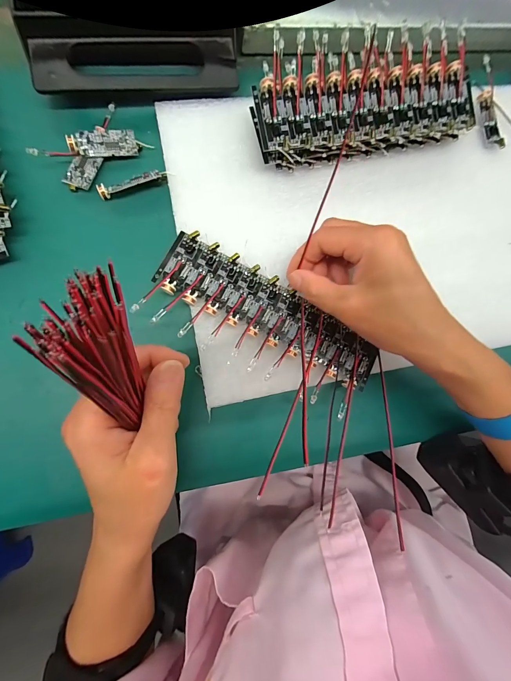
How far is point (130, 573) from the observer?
0.173 metres

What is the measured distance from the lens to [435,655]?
152 millimetres

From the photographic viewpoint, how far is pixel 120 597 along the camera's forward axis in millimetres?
173

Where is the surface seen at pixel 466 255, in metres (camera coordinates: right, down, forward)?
(0.172, -0.069, 0.250)

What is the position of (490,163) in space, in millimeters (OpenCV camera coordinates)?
(195, -147, 254)

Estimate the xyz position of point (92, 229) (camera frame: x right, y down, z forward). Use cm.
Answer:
(-11.3, -7.7, 21.2)

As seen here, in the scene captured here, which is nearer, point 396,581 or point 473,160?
point 396,581

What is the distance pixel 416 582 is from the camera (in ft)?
0.579

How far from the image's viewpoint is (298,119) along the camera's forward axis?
20.5 cm

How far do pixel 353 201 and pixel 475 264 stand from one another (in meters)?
0.114

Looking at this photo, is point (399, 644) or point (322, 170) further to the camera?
point (322, 170)

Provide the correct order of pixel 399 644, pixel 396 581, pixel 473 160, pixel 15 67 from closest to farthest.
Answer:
pixel 399 644, pixel 396 581, pixel 15 67, pixel 473 160

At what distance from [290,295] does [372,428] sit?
5.23 inches

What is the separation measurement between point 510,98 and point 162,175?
0.993ft

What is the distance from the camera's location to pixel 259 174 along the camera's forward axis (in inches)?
8.80

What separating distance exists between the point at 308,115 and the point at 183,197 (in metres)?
0.101

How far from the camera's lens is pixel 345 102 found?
210 millimetres

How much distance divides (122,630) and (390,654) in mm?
151

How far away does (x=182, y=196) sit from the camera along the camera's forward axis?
21.3 centimetres

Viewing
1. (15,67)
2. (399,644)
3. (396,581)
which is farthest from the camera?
(15,67)

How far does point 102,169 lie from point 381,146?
0.202 m

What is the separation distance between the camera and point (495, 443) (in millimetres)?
204

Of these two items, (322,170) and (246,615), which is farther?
(322,170)
